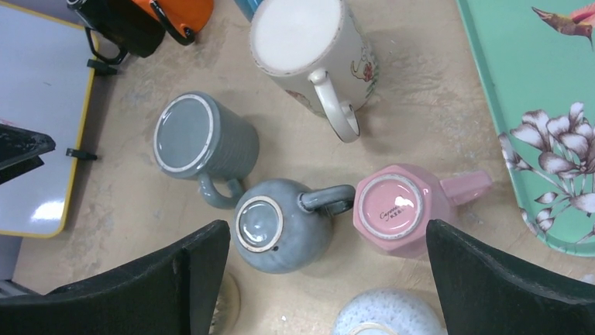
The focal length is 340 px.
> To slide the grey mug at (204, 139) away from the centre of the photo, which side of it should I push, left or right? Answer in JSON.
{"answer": "right"}
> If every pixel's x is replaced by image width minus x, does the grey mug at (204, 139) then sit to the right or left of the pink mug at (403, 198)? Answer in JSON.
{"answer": "right"}
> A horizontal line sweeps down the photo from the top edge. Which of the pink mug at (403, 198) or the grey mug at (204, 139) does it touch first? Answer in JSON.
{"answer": "the grey mug"}
